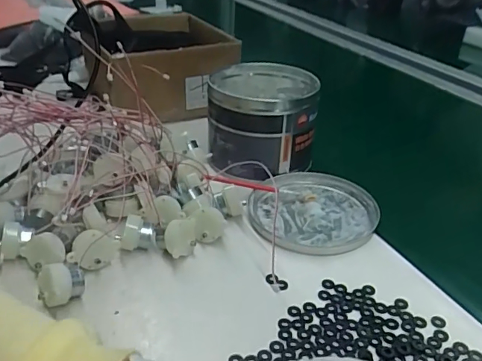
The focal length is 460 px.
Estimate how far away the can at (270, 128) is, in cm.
56.5
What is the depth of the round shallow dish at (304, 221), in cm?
48.9
